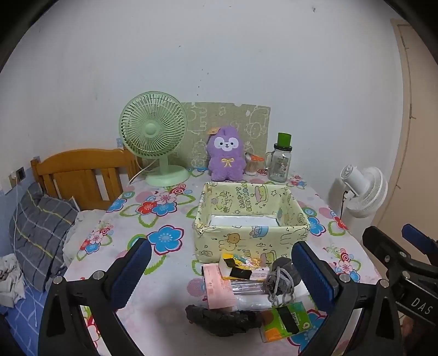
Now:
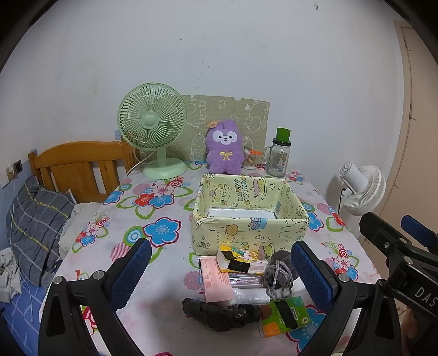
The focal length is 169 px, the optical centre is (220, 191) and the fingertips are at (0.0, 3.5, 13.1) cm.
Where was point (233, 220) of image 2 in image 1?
[235, 229]
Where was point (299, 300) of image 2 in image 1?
[300, 306]
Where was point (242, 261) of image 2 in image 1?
[244, 268]
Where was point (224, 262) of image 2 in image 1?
[227, 269]
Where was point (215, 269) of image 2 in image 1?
[218, 276]
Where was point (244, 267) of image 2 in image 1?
[246, 274]
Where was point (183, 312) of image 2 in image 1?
[187, 318]
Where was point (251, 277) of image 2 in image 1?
[253, 284]
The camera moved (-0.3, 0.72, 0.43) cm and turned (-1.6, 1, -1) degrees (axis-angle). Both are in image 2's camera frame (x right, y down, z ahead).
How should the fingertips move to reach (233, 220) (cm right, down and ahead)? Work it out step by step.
Same point in image 1: (235, 229)
Lens distortion: small
With the camera's turn undone = (235, 229) rotated by (1.6, -1, 1) degrees = (231, 224)
Shift in y = 224 - 220 = 4 px, too small to triangulate
Depth ≈ 24.4 cm
Right of the camera ≈ 2.0 cm
Down from the camera ≈ 4.3 cm
Offset = (right, down, depth) - fingertips = (2.0, 4.3, 24.4) - (0.0, 3.5, 13.1) = (2.0, 0.8, 11.3) cm
Between the fingers? no
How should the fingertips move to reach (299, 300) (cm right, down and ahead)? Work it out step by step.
Same point in image 1: (300, 306)
Lens distortion: too large to triangulate
Depth ≈ 19.4 cm
Right of the camera ≈ 11.9 cm
Down from the camera ≈ 16.5 cm
Offset = (right, down, depth) - fingertips = (11.9, 16.5, 19.4) - (0.0, 3.5, 13.1) = (11.9, 13.0, 6.3) cm
Between the fingers? no
